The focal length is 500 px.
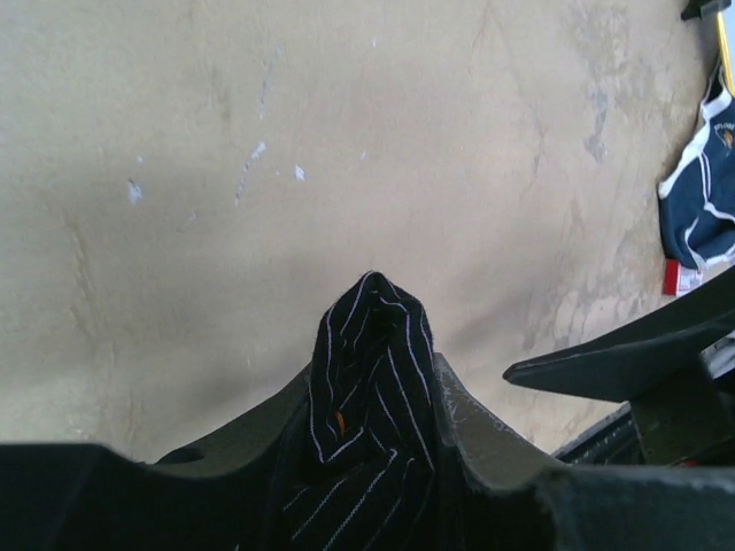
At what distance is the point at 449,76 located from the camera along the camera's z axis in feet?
0.935

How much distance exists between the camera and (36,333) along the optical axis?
181mm

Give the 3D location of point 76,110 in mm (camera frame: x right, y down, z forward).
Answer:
(-102, -58, 182)

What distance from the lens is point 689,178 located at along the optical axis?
47.5cm

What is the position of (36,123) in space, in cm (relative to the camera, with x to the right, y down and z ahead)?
(-11.1, -5.1, 17.6)

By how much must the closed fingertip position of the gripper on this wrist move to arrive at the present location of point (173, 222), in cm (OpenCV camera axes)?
(-8.2, -4.8, 5.6)

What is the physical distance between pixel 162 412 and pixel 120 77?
130mm

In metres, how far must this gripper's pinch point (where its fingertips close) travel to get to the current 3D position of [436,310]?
0.152

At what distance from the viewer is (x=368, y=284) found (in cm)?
13.0

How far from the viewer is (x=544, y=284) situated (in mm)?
361

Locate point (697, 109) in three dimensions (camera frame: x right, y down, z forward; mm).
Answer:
(357, -179, 501)

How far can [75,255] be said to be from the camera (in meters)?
0.186

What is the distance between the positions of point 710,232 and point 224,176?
55.8cm

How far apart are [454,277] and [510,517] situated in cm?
26.8

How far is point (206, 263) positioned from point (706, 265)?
0.489m

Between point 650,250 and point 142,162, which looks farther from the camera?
point 650,250

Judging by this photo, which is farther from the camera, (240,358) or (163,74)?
(240,358)

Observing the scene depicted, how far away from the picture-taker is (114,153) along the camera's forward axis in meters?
0.190

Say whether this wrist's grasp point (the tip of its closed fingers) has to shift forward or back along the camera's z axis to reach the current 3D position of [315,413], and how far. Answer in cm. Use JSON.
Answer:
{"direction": "back", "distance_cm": 4.9}

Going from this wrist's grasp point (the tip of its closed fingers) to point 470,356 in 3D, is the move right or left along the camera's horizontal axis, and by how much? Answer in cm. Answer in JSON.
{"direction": "right", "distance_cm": 6.2}

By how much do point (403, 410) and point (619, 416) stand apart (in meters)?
0.427

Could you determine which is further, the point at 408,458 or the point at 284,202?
the point at 284,202

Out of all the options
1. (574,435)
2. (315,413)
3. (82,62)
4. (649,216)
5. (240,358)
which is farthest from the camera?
(649,216)

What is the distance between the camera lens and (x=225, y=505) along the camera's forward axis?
5.1 cm

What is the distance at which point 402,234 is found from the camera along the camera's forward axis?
0.275 metres

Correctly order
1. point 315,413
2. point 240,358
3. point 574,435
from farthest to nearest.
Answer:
1. point 574,435
2. point 240,358
3. point 315,413

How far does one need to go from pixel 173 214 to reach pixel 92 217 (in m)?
0.028
